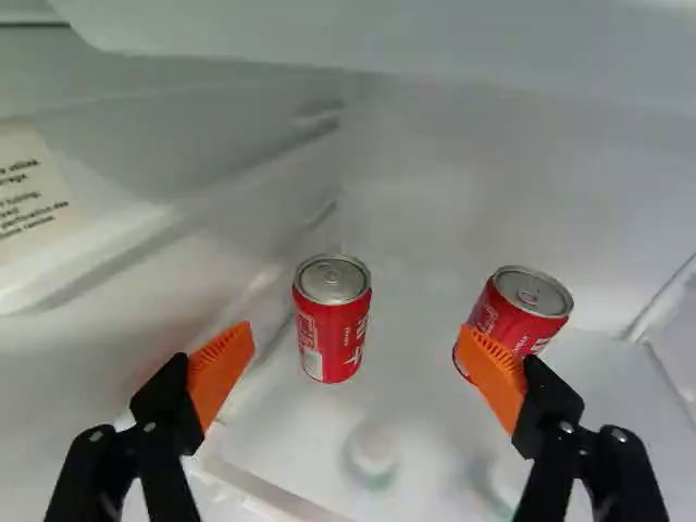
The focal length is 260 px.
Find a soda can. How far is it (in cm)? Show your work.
Location: (332, 327)
Opposite edges: (295, 319), (367, 319)
Span in pixels = 367 - 295 = 72 px
Real span: about 5.1 cm
Distance from the camera = focal length * real span / span in pixels = 260 * 5.1 / 72 = 18.4 cm
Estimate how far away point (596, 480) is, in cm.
10.0
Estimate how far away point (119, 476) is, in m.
0.099
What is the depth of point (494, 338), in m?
0.197
